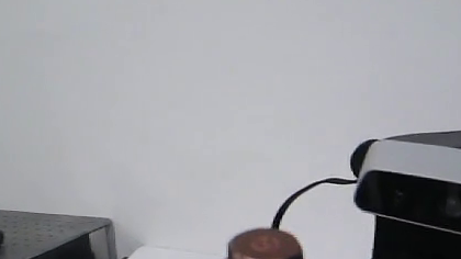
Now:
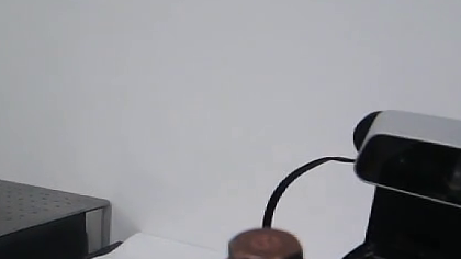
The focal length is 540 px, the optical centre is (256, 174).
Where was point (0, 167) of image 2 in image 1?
[4, 198]
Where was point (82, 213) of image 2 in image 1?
[86, 235]
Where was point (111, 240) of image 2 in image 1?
[118, 257]
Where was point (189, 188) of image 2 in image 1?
[185, 197]
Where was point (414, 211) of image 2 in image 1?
moved
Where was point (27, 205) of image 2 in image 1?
[33, 234]
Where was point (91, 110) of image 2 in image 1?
[82, 134]
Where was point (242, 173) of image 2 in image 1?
[232, 178]
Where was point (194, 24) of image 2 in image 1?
[168, 40]
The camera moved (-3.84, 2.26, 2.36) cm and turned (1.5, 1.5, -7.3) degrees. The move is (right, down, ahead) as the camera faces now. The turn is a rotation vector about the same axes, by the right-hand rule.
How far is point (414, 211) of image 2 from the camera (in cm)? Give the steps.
In image 1: it moved, so can't triangulate
Estimated depth: about 21.0 cm
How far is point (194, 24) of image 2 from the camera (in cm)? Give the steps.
In image 1: (168, 40)
Lens distortion: small
Without the rotation = (168, 40) rotated by (-1.5, -1.5, 7.3) degrees = (171, 43)
Shift in x = 171 - 194 = -23 px
Pixels from centre = 171 - 256 = -85 px
Depth = (focal length * move right - pixels from centre * move ahead) / shift = (540 * (-3.84) - (-85) * 2.36) / (-23) = (-2073.6 - (-200.6)) / (-23) = -1873 / (-23) = 81.4 cm
